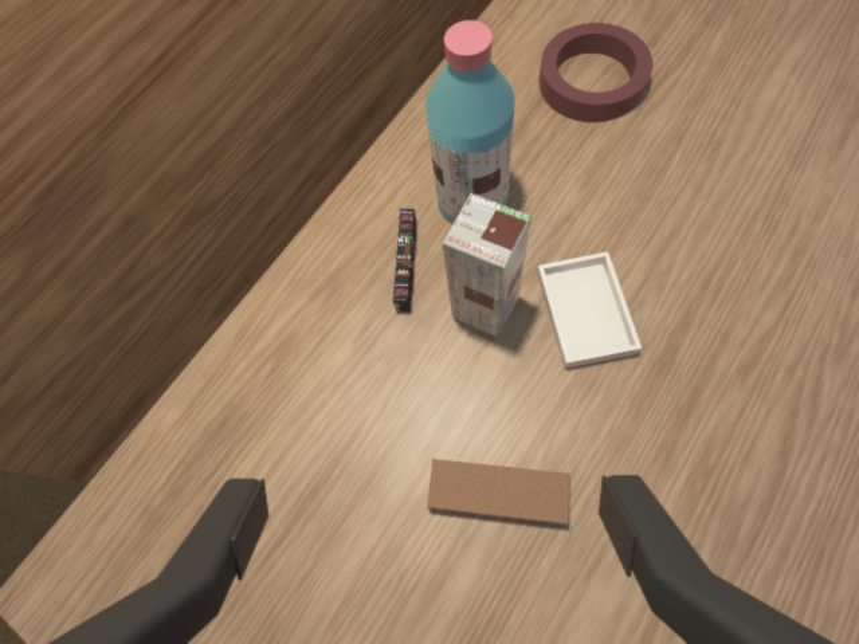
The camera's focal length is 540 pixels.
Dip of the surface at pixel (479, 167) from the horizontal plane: 90°
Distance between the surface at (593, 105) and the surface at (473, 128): 0.192 m
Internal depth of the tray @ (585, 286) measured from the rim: 0.012 m
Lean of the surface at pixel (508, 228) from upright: 90°
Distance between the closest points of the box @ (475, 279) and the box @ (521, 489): 0.106 m
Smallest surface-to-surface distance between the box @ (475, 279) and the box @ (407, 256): 0.036 m
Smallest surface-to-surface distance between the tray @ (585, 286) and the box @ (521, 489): 0.084 m
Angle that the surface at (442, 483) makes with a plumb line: 90°
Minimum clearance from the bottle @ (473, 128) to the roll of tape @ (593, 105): 0.098 m
